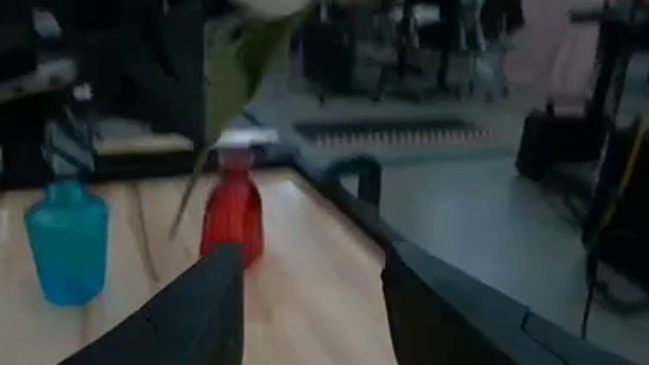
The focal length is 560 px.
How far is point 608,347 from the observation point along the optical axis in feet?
6.218

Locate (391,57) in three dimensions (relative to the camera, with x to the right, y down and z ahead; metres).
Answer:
(0.595, -1.147, 5.149)

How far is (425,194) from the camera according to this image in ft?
9.693

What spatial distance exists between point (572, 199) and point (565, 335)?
3123 millimetres

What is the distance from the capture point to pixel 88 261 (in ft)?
1.512

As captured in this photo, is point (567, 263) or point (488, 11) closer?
point (567, 263)

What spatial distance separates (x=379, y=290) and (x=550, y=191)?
286.7 centimetres

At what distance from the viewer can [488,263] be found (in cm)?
236.0

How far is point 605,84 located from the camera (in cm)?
315.2

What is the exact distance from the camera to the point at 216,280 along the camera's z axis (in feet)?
0.272

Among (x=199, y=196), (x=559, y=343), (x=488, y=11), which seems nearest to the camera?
(x=559, y=343)

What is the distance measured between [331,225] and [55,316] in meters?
0.321

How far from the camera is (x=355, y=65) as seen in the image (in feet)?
16.198

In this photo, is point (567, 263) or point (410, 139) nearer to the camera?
point (567, 263)

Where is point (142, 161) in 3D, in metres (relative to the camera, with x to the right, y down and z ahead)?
(-0.252, -0.029, 0.747)

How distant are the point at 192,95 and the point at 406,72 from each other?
5.023m

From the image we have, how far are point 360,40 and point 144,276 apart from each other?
484.8 cm

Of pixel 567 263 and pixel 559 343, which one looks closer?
pixel 559 343

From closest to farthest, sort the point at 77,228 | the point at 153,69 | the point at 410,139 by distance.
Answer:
the point at 153,69 → the point at 77,228 → the point at 410,139

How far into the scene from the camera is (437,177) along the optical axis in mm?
3203

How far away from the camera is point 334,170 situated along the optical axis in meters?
0.731

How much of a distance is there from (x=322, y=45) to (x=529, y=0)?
6.182ft

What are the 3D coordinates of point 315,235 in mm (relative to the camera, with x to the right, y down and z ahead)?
(-12, 59, 632)
